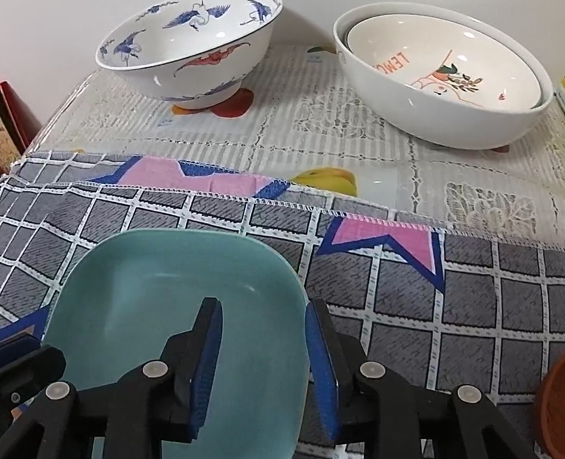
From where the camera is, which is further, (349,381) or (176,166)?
(176,166)

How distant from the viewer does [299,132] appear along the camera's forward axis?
25.9 cm

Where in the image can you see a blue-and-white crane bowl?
[188, 50]

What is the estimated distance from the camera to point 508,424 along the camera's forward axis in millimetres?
53

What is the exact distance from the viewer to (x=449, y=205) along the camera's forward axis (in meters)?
0.20

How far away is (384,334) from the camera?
168 millimetres

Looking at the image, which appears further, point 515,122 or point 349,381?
point 515,122

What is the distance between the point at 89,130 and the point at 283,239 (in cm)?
26.0

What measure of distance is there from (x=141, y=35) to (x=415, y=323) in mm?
371

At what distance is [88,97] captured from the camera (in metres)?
0.34

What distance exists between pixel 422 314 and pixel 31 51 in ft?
2.20

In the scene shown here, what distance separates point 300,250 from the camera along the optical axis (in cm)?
19.6

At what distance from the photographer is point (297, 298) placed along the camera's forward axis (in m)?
0.15

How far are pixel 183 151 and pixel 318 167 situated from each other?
0.378ft

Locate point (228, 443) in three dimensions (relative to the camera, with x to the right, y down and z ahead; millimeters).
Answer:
(-25, 105, 134)

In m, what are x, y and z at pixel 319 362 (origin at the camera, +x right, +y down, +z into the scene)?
(0.011, 0.039, 0.089)

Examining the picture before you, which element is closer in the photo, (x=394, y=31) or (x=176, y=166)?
(x=176, y=166)

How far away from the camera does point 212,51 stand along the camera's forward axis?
205mm
